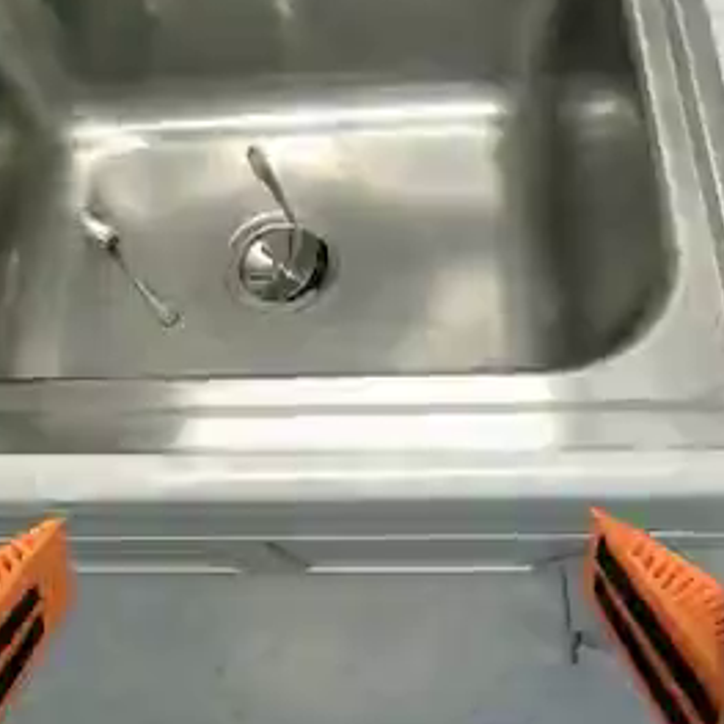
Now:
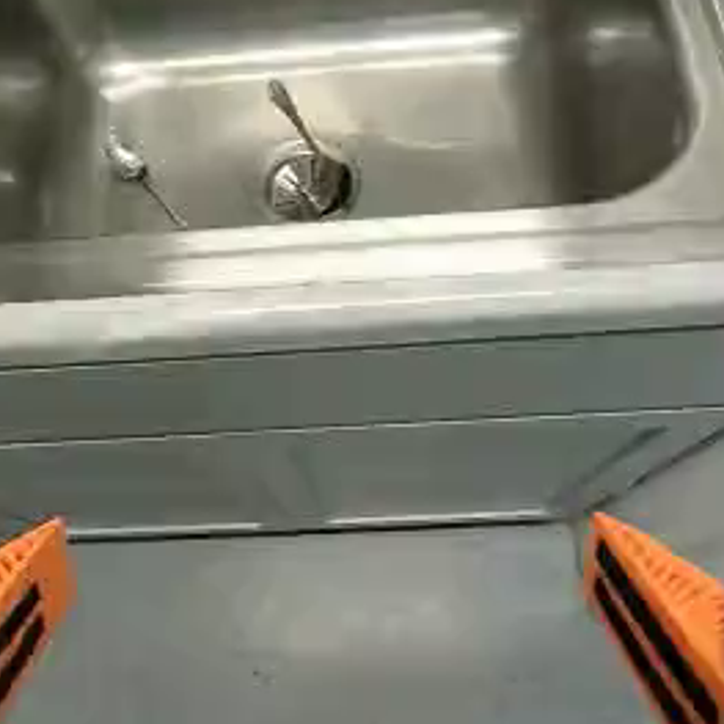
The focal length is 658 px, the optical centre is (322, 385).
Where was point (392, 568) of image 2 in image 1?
[373, 605]
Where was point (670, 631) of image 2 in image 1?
on the gripper
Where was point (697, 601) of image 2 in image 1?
on the gripper
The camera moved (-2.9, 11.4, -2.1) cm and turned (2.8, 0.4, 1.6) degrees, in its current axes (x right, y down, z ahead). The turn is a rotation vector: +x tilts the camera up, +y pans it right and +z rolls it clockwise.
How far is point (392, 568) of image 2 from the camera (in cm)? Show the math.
Match in image 1: (373, 605)
Lens distortion: small
With the camera's turn undone = (373, 605) rotated by (-2.8, -0.4, -1.6) degrees = (376, 640)
Disparity in y = 640 - 568 = 72 px
Pixels from centre = 640 - 385 = 255 px
Depth = (focal length * move down - pixels from centre * move ahead) / disparity = (658 * 11.4 - 255 * (-2.1)) / 72 = (7501.2 - (-535.5)) / 72 = 8036.7 / 72 = 111.6 cm
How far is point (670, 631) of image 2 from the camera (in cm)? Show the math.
Match in image 1: it moves with the camera, so can't triangulate
Depth ~ 13.7 cm
